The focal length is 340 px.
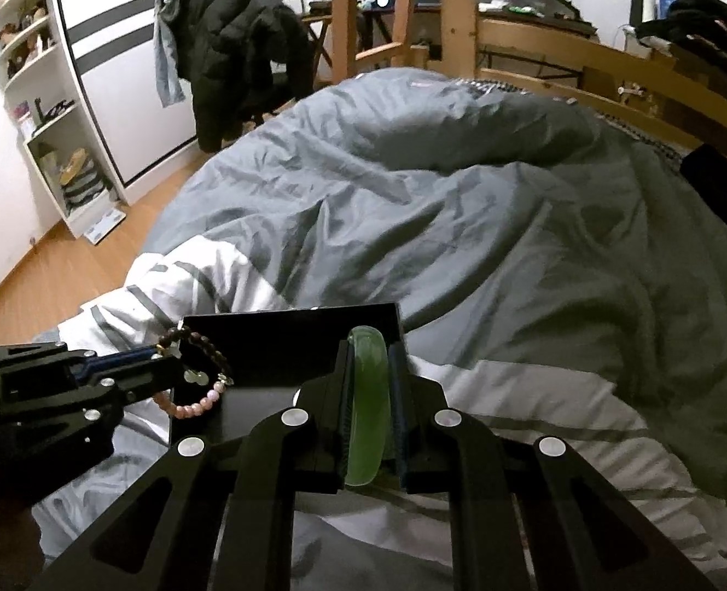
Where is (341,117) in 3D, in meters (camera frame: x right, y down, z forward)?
(-0.035, -0.269, 0.465)

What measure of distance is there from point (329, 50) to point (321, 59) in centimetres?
10.6

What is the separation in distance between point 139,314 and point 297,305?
15.1cm

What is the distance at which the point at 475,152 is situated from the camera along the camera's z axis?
411mm

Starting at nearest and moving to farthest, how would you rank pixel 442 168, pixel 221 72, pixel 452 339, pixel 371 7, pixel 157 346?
pixel 157 346, pixel 452 339, pixel 442 168, pixel 221 72, pixel 371 7

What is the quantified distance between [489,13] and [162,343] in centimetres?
168.1

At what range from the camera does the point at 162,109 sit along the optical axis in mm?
1537

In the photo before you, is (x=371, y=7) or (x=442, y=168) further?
(x=371, y=7)

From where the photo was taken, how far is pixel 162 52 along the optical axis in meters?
0.951

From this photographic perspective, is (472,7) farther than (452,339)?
Yes

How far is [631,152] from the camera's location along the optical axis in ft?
1.131

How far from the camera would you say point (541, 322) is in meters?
0.246

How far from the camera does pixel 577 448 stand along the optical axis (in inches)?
7.50

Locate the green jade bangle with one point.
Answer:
[368, 404]

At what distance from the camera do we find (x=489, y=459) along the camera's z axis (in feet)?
0.207

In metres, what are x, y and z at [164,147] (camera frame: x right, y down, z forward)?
(-1.248, -0.891, 1.688)

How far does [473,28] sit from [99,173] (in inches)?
84.48

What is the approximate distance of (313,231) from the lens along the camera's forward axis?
0.330 metres
